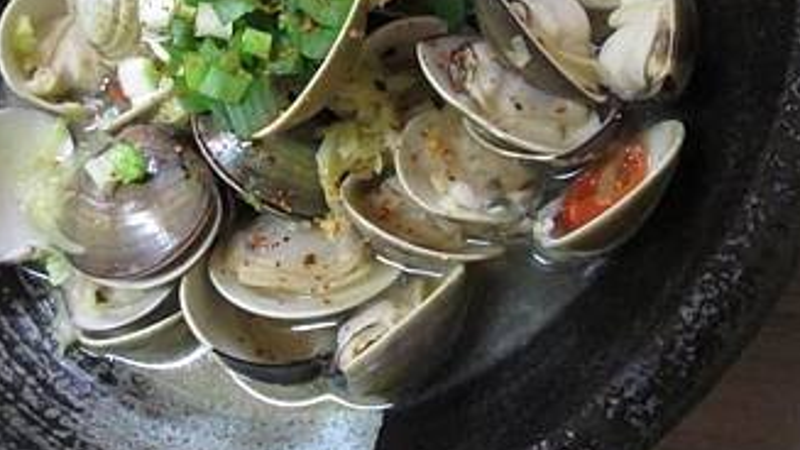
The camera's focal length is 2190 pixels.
depth reading for the surface at (446, 204): 16.8 in
closer one (the open clam shell at (297, 270), the surface at (678, 365)): the surface at (678, 365)
the surface at (99, 189) z distance from camera: 17.5 in
spatial distance the surface at (297, 348) to the open clam shell at (297, 270): 0.6 in
